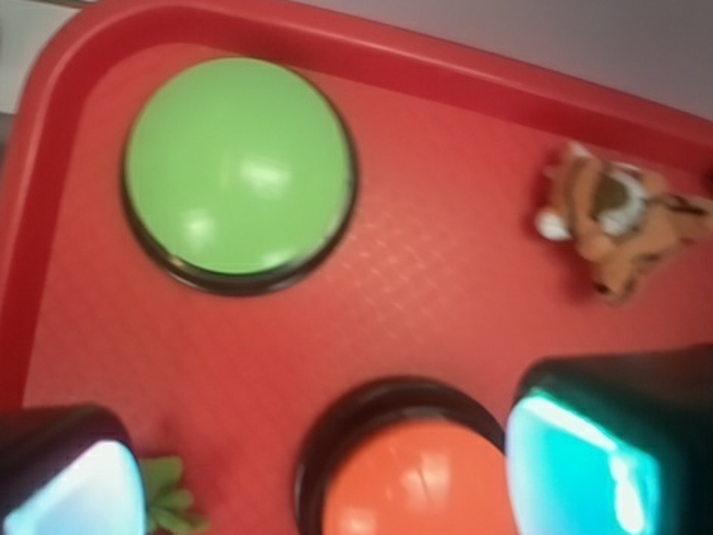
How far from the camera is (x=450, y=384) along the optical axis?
20.1 centimetres

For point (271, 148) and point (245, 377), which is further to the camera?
point (245, 377)

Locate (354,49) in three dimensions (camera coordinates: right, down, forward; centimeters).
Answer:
(-0.1, -8.1, 18.3)

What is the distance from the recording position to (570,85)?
0.20 meters

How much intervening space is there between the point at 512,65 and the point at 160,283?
0.16 m

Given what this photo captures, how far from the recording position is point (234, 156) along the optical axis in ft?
0.50

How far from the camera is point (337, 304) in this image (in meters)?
0.19

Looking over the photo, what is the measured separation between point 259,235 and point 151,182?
0.04m

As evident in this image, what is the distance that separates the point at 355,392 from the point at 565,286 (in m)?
0.10

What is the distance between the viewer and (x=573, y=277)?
21.1cm

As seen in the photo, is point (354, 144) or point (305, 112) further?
point (354, 144)

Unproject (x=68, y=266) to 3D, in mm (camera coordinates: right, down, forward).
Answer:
(-106, 0, 176)

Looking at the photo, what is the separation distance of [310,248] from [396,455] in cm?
7.3

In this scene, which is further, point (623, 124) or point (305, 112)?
point (623, 124)

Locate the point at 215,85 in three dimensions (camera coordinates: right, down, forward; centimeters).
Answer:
(-4.4, -5.7, 15.3)

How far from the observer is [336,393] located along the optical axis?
0.634ft

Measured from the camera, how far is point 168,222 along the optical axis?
15.1cm

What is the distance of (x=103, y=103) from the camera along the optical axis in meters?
0.18

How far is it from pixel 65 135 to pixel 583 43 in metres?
0.19

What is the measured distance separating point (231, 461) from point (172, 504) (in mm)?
28

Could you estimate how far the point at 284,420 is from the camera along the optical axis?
19.0 centimetres
